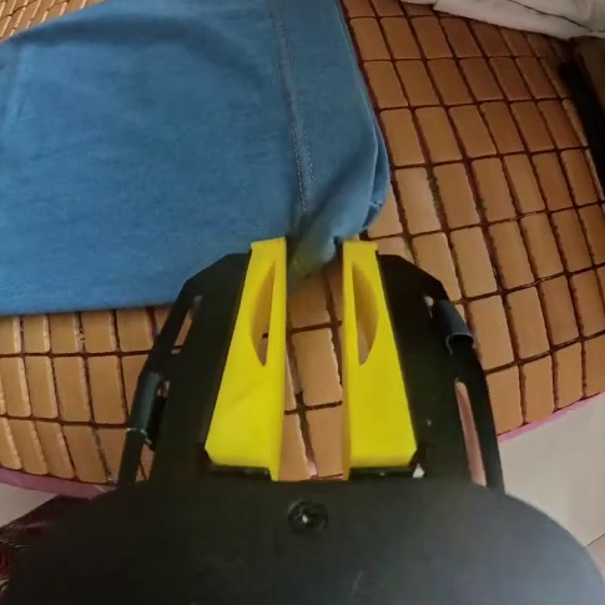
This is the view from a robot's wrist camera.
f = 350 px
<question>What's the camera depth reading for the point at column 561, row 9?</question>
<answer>roughly 6.3 inches</answer>
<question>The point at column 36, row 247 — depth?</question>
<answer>roughly 7.2 inches</answer>
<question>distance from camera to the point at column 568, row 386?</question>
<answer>roughly 7.0 inches</answer>
